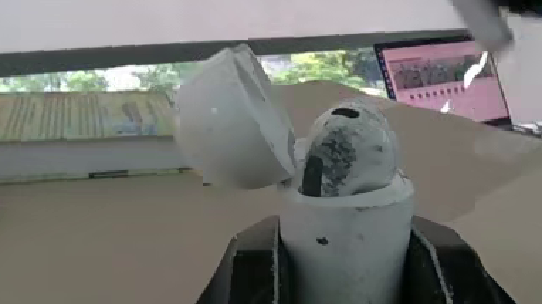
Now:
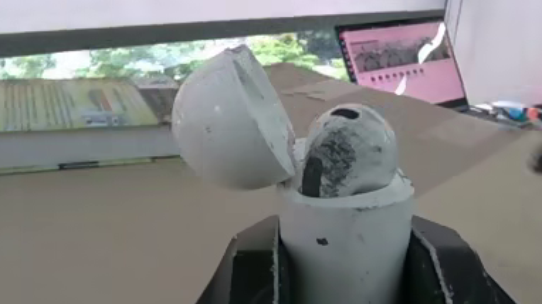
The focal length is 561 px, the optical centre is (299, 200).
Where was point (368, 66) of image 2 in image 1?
[408, 83]
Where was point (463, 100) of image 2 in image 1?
[507, 119]
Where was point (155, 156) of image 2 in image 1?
[182, 167]
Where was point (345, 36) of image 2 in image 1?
[384, 53]
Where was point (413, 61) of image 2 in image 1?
[455, 80]
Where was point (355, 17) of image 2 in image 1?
[396, 35]
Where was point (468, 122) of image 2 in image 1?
[509, 139]
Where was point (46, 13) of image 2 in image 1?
[89, 31]
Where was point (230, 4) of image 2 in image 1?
[269, 23]
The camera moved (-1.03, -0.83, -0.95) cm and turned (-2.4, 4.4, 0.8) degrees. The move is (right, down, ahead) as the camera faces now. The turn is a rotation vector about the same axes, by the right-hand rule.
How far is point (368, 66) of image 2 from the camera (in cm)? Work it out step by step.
Match in image 1: (408, 83)
Lens distortion: small
Corrected for the turn = (408, 83) rotated by (2.4, -4.4, -0.8) degrees = (363, 59)
Parallax in y = 59 - 66 = -7 px, too small to triangulate
Depth by eye: about 100.0 cm
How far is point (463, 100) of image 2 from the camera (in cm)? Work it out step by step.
Match in image 1: (507, 119)
Lens distortion: small
Corrected for the turn = (507, 119) rotated by (2.4, -4.4, -0.8) degrees = (459, 95)
Parallax in y = 95 - 100 = -5 px, too small to triangulate
Depth by eye: about 118.5 cm
